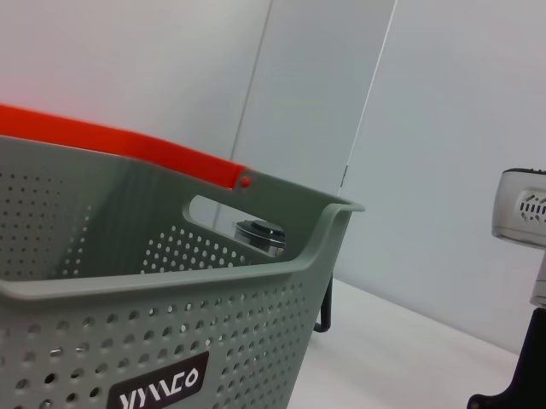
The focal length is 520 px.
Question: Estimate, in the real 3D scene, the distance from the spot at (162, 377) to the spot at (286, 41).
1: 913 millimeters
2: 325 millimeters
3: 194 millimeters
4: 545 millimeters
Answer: 4

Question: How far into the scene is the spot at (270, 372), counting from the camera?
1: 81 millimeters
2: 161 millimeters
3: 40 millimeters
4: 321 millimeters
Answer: 4

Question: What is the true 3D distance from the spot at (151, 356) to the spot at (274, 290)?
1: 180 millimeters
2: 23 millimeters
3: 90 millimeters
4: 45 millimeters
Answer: 3

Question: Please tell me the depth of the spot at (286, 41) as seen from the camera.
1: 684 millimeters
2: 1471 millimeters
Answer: 1

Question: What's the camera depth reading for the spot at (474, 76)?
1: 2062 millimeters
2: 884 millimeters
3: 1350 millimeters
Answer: 2

